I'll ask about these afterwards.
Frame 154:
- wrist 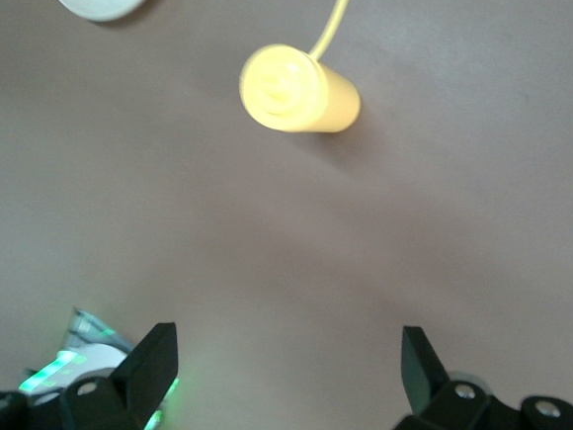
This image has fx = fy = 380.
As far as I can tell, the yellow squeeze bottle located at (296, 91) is 27 centimetres from the camera.
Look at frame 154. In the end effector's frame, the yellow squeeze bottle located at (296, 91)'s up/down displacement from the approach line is 12 centimetres up.
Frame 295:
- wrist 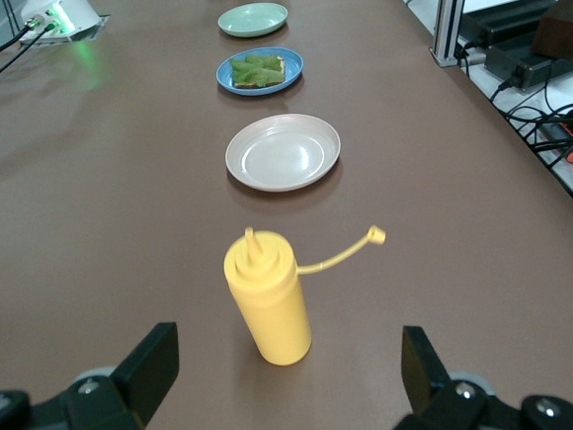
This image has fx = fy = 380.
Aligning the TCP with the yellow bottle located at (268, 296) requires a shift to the left.
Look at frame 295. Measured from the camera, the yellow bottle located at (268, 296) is 31 centimetres away.
